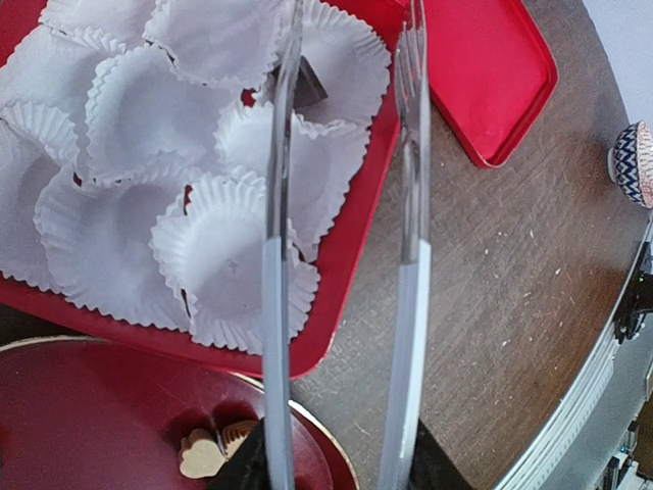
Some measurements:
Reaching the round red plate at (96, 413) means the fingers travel 13.2 centimeters left, 5.1 centimeters down and 3.0 centimeters forward.
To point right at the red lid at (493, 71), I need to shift 13.0 centimeters right and 12.8 centimeters up.
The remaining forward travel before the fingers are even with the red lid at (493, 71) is 22.3 centimeters.
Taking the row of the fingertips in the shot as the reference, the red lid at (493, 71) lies above it.
